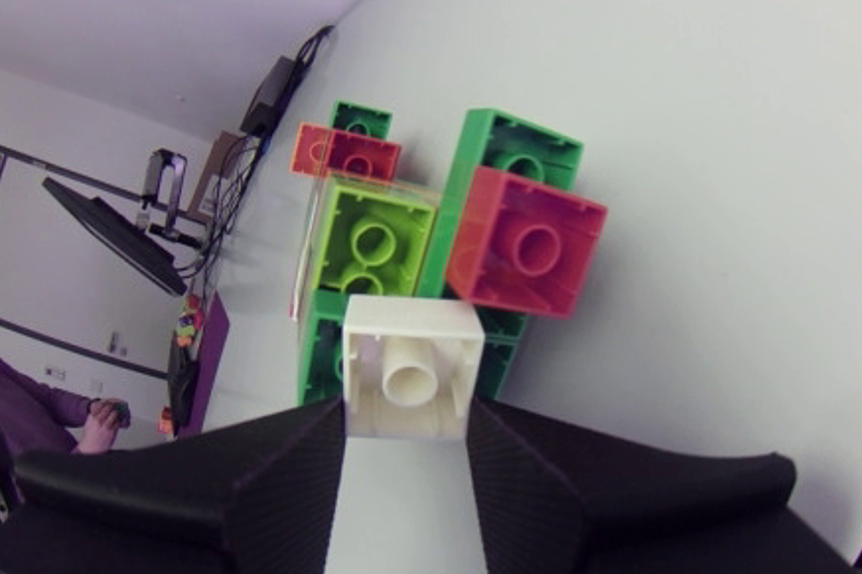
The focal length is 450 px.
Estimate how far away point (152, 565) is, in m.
0.04
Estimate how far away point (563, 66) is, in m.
0.18
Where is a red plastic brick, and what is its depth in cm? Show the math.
Location: (529, 231)
Edges: (502, 308), (543, 185)
Size in the image = sqrt((543 - 502)^2 + (308 - 185)^2) = 130 px
Actual size ≈ 2.9 cm
Depth = focal length * actual size / size in the image = 450 * 2.9 / 130 = 10.0 cm
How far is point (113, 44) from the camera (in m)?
1.06
